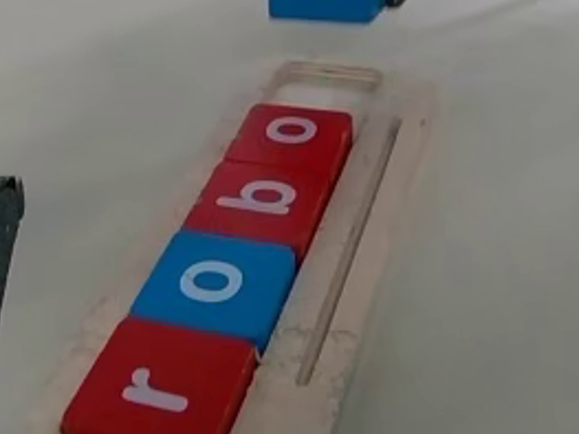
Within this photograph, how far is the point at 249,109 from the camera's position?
0.29 metres

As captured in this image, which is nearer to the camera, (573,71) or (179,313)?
(179,313)

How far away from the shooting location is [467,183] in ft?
0.83

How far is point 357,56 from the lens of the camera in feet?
1.02

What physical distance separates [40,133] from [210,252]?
0.10 m

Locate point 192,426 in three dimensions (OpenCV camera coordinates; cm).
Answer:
(-1.9, 4.0, 16.9)

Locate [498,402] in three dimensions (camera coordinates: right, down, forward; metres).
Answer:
(0.044, 0.039, 0.190)

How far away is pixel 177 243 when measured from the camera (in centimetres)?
21.3

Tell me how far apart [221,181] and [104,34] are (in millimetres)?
130

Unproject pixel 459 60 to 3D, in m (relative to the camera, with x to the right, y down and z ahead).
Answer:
(0.060, -0.055, 0.307)

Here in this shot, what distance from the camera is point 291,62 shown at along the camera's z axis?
0.935ft

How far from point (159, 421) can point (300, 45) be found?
7.25 inches

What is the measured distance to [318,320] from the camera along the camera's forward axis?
0.20m

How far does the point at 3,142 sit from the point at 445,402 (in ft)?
0.54

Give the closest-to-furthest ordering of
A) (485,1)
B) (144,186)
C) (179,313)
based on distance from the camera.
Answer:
1. (179,313)
2. (144,186)
3. (485,1)

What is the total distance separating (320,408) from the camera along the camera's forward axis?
180 mm

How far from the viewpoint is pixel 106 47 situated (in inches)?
12.87

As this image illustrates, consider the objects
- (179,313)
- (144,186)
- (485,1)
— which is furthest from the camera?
(485,1)

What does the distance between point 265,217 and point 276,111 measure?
0.05 metres

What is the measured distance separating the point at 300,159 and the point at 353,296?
2.02 inches

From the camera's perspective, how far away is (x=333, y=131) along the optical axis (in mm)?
250

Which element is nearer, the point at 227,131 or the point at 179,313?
the point at 179,313
